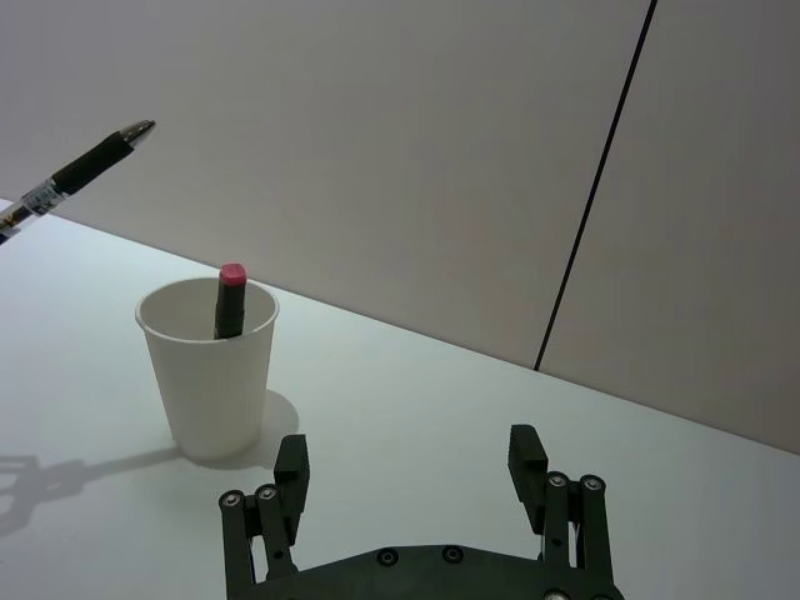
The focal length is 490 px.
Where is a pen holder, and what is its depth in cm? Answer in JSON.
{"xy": [206, 368], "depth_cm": 29.8}
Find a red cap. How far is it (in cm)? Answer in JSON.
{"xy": [233, 273], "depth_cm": 27.0}
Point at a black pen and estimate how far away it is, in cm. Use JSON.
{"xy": [76, 168], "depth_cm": 24.0}
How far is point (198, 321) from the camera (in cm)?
35.7
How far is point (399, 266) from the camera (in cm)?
51.2
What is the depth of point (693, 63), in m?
0.34
